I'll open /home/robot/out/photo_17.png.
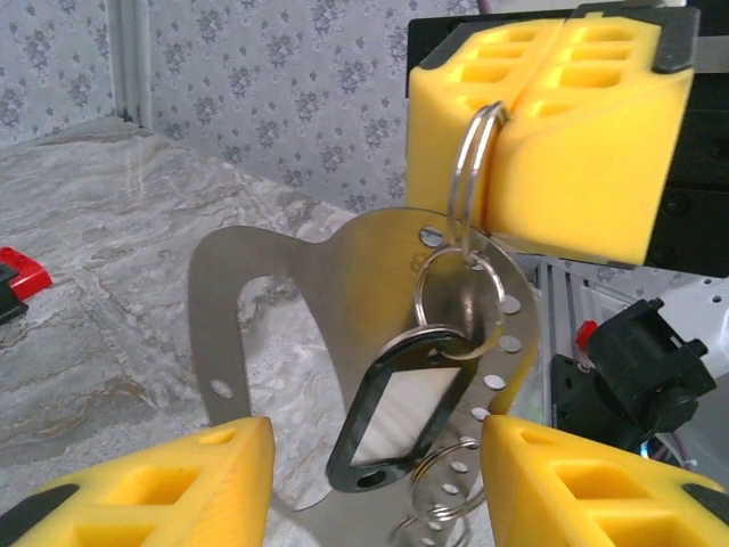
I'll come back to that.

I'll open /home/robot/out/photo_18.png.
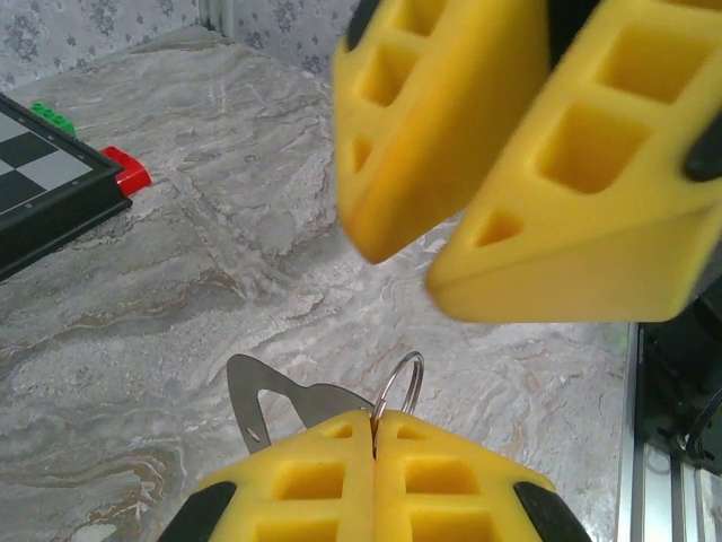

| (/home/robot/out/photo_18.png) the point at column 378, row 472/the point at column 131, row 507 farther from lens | point at column 131, row 507 |
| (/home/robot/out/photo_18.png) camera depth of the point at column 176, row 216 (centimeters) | 42.0 |
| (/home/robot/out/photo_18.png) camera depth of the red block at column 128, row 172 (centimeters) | 42.0 |
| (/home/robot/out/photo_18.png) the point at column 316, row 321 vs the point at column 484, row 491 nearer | point at column 484, row 491 |
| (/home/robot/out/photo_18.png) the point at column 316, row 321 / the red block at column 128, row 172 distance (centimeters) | 23.6 |
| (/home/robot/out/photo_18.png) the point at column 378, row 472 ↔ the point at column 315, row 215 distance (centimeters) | 40.5 |
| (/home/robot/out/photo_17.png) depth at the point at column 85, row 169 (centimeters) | 57.5 |
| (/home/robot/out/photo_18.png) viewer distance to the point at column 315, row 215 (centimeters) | 45.7 |
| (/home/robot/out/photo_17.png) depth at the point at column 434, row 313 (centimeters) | 8.3 |
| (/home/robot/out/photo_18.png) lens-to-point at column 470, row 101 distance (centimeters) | 8.0 |
